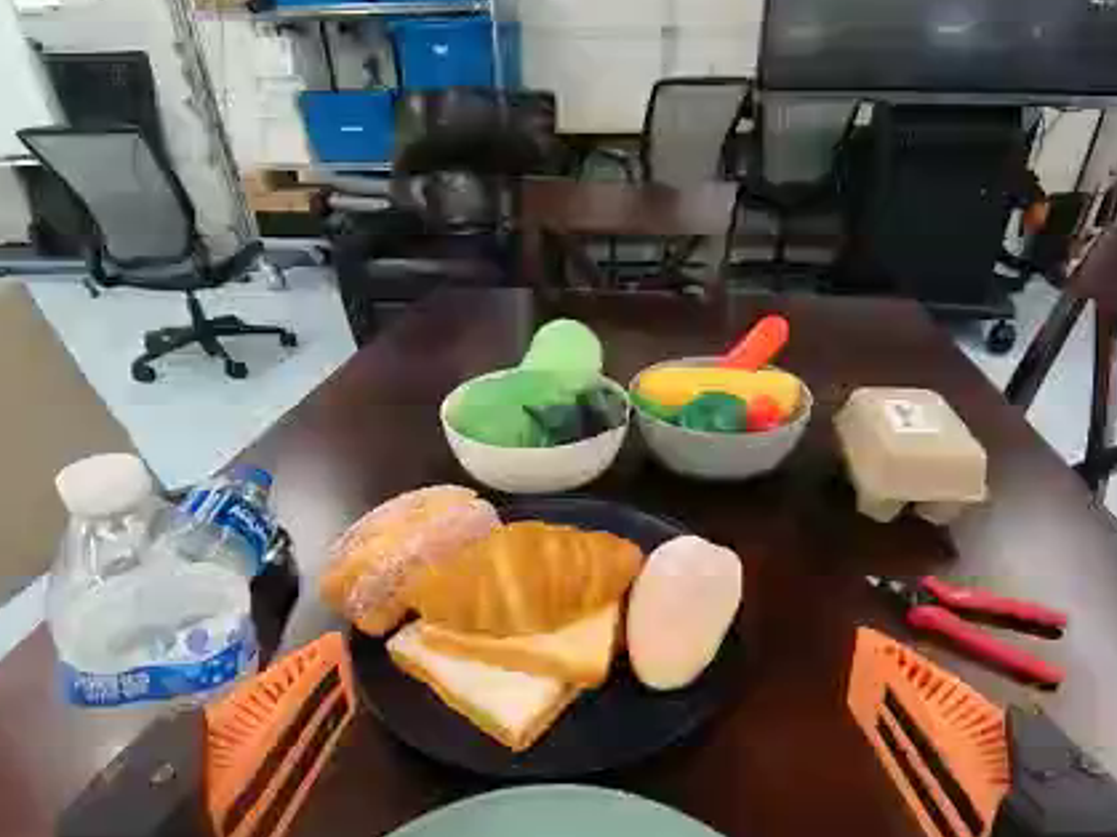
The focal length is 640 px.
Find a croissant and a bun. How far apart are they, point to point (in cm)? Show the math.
Croissant: at (534, 571), depth: about 35.4 cm
Bun: at (681, 614), depth: about 36.8 cm
Difference across the image: about 8.7 cm
Depth difference = 36.8 - 35.4 = 1.4 cm
Distance = sqrt(difference across the image^2 + depth difference^2) = sqrt(8.7^2 + 1.4^2) = 8.8 cm
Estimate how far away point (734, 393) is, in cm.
58.2
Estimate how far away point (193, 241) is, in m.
2.246
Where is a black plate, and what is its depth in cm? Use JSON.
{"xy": [643, 726], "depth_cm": 35.5}
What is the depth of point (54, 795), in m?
0.321
